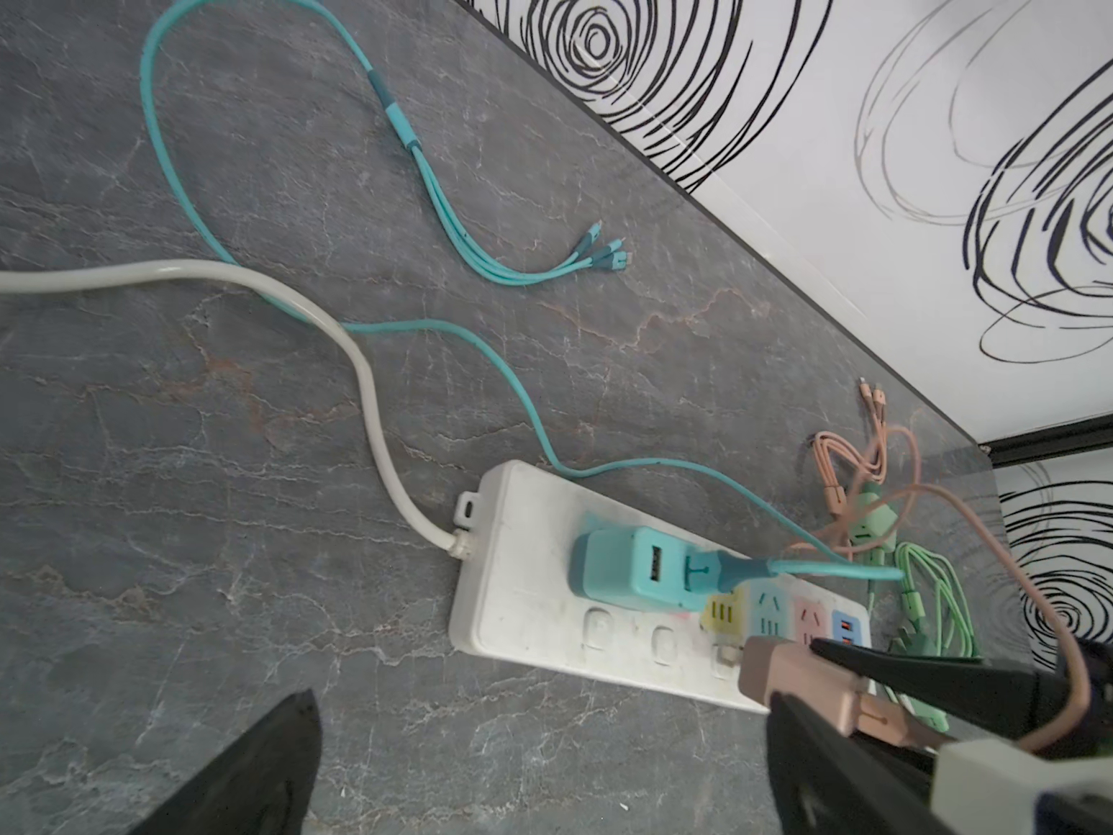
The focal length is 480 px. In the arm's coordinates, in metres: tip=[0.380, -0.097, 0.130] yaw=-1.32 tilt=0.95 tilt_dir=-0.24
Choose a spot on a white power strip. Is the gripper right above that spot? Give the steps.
White power strip: at (521, 619)
Going straight down, the gripper lands at: (373, 661)
Gap right in the image ≈ 0.052 m
Gap up in the image ≈ 0.014 m
Image right, in the arm's axes = (cos(yaw), sin(yaw)) = (cos(-1.32), sin(-1.32)) = (0.248, -0.969)
Image up, in the arm's axes = (-sin(yaw), cos(yaw)) = (0.969, 0.248)
Move = gap right · image right + gap up · image up = 0.052 · (0.248, -0.969) + 0.014 · (0.969, 0.248) = (0.026, -0.047) m
Target = tip + move = (0.380, -0.097) + (0.026, -0.047) = (0.406, -0.144) m
Length of the move = √(0.026² + (-0.047)²) = 0.054 m
Lined up (within 0.02 m)? 0.054 ≥ 0.02, so no
